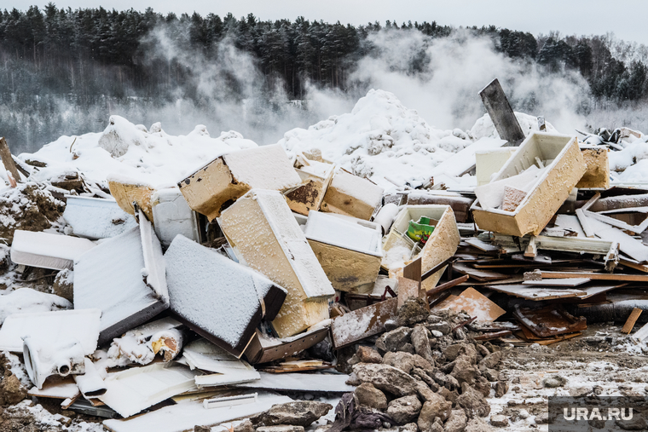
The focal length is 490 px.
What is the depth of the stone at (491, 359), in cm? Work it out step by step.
Edges: (479, 368), (501, 355)
True size ≈ 17.7 cm
Size in the image = √((501 − 479)² + (368 − 355)²) = 26 px
Depth = focal length × true size ÷ size in the image = 490 × 17.7 ÷ 26 = 333.6 cm
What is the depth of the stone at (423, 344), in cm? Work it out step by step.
Edges: (422, 324), (429, 362)
True size ≈ 25.0 cm
Size in the image = √((429 − 422)² + (362 − 324)²) = 39 px
Depth = focal length × true size ÷ size in the image = 490 × 25.0 ÷ 39 = 314.1 cm
